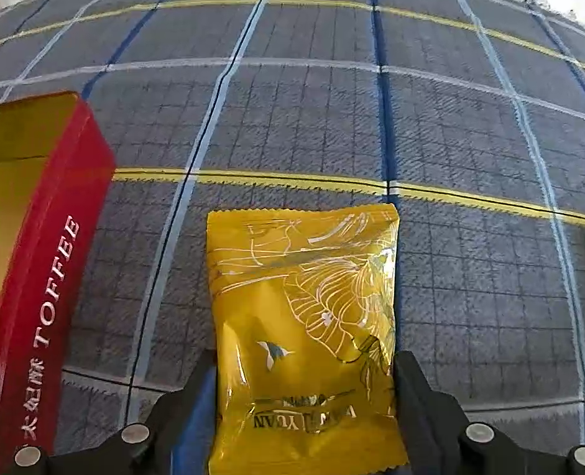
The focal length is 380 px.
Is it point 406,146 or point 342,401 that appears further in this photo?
point 406,146

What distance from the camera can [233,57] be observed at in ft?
0.819

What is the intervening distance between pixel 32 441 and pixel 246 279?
0.357ft

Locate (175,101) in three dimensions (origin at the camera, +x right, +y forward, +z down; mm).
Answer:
(-74, 224, -86)

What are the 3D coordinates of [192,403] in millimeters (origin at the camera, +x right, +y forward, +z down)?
(-25, 84, 40)

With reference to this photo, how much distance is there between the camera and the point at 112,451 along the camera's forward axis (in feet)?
0.215

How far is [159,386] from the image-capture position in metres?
0.138

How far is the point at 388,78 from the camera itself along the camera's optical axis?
23.8 cm

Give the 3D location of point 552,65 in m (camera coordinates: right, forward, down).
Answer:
(0.243, 0.275, -0.169)

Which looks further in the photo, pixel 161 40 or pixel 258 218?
pixel 161 40

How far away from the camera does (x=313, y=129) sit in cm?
20.9

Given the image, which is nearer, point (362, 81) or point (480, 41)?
point (362, 81)

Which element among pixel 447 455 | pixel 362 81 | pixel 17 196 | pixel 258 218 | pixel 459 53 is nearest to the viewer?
pixel 447 455

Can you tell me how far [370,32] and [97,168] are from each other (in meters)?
0.227

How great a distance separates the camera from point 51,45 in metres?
0.286

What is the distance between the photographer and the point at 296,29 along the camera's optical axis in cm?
27.1

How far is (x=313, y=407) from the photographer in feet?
0.316

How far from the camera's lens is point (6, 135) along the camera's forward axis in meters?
0.180

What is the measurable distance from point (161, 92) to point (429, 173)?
0.573 ft

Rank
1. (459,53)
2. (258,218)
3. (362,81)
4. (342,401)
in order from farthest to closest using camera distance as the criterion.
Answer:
(459,53) → (362,81) → (258,218) → (342,401)

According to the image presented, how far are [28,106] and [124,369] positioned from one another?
14.9cm

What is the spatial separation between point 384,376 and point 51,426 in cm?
13.5

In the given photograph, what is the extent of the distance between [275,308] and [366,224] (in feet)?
0.146
